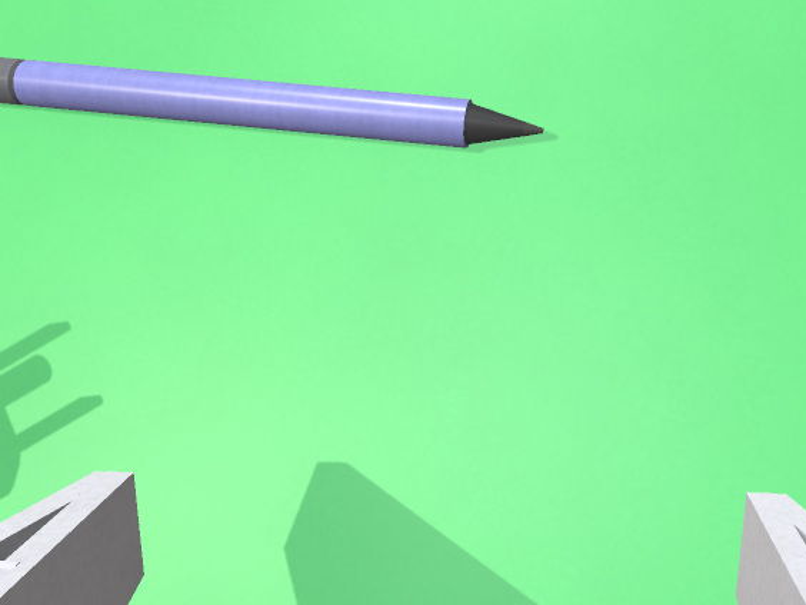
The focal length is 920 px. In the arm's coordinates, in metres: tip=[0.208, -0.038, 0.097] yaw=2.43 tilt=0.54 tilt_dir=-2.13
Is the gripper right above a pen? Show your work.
Pen: at (256, 103)
Where the gripper would land: (470, 523)
Offset right in the picture ~ -0.034 m
Offset up in the picture ~ 0.059 m
Picture right, in the arm's axes = (cos(yaw), sin(yaw)) = (cos(2.43), sin(2.43)) = (-0.757, 0.653)
Picture up, in the arm's axes = (-sin(yaw), cos(yaw)) = (-0.653, -0.757)
Move = offset right * picture right + offset up * picture up = -0.034 * (-0.757, 0.653) + 0.059 * (-0.653, -0.757) = (-0.013, -0.067) m
New position = tip + move = (0.208, -0.038) + (-0.013, -0.067) = (0.195, -0.105) m
Distance to move = sqrt((-0.013)**2 + (-0.067)**2) = 0.068 m
Lined up (within 0.02 m)? 0.068 >= 0.02, so no
